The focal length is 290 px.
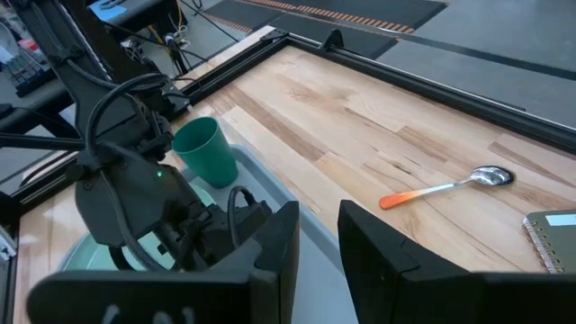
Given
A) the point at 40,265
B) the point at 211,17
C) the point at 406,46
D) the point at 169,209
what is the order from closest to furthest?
the point at 169,209 → the point at 40,265 → the point at 406,46 → the point at 211,17

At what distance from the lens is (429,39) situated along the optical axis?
7.956 ft

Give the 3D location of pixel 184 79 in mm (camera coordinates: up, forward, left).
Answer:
(240, 828, 306)

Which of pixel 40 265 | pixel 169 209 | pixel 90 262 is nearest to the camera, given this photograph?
pixel 169 209

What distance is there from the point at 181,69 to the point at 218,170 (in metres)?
1.324

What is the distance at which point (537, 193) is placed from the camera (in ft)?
1.138

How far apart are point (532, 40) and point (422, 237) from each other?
2.476 meters

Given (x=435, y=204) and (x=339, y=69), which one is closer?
(x=435, y=204)

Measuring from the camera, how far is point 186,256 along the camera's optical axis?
0.862 ft

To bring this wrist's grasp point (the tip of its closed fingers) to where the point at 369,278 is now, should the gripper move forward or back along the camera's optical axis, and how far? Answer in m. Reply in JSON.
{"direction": "back", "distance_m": 0.035}

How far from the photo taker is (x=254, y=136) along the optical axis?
0.584 m

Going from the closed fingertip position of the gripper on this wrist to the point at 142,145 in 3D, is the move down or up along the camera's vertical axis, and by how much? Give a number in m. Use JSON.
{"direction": "up", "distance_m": 0.036}

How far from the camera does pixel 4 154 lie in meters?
2.727

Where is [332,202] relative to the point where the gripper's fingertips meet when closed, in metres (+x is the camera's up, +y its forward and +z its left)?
(-0.039, 0.314, -0.050)

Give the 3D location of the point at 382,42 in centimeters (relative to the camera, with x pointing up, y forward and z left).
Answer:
(109.8, 263.2, -82.5)

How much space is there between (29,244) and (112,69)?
52.0 cm

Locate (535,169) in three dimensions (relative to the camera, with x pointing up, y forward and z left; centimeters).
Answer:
(-0.8, 36.8, -31.1)

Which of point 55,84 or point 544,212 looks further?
point 55,84

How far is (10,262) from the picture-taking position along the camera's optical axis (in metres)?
0.556

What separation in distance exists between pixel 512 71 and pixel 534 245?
81.89 inches

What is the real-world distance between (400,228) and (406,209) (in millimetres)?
29

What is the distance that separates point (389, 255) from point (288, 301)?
0.033 metres

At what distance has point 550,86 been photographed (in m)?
1.704

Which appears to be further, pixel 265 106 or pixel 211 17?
pixel 211 17

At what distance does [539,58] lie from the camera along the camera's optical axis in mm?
1890

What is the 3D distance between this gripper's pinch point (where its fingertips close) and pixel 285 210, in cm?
1.9

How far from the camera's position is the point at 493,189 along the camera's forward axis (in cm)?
36.5
